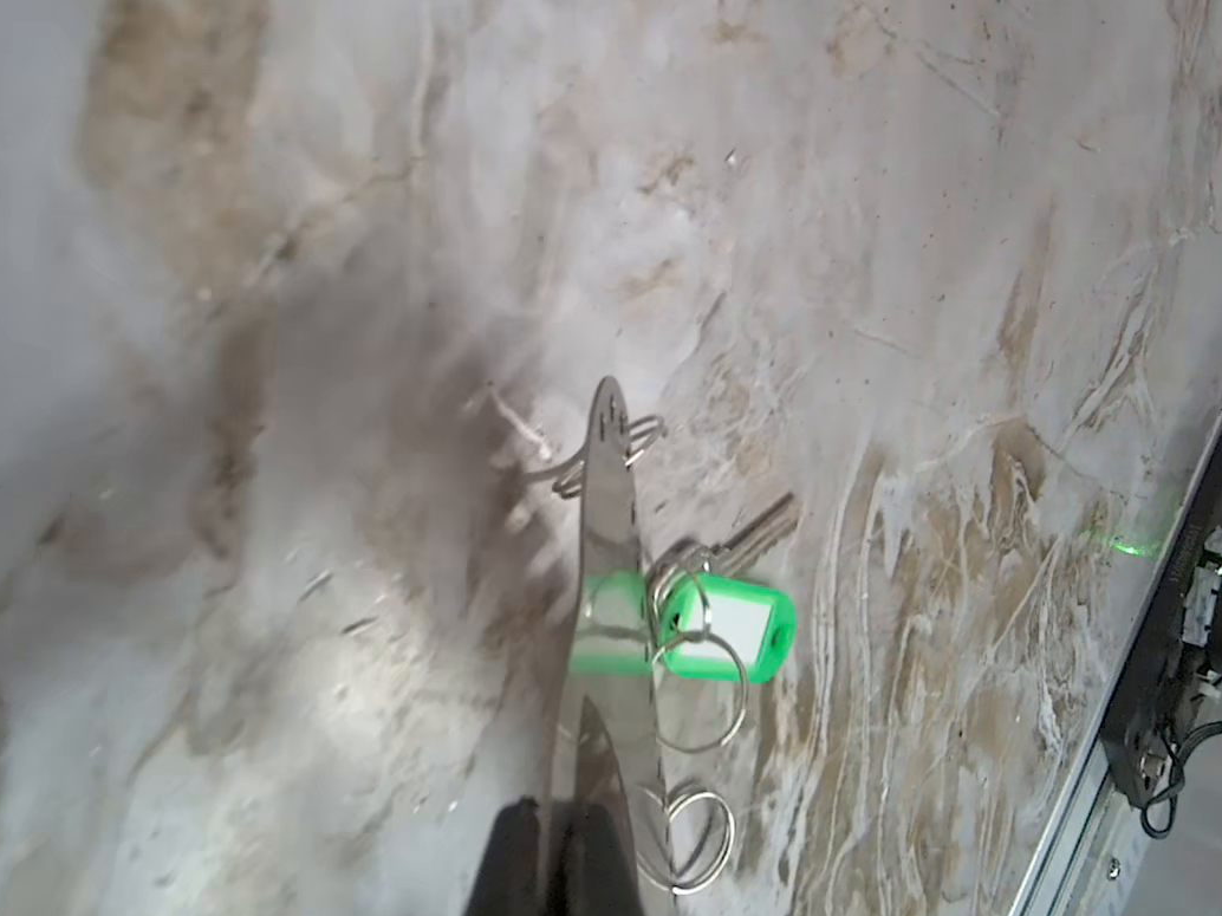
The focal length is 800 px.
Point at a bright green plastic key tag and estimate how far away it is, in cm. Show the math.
Location: (741, 612)
Edges: (724, 681), (732, 579)
Size in pixels = √((732 − 724)² + (681 − 579)²) = 102 px
Real size ≈ 2.4 cm
Depth = focal length × real size / size in pixels = 800 × 2.4 / 102 = 18.8 cm
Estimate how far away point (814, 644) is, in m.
0.21
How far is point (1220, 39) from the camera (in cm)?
35.2
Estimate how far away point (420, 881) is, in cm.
14.5
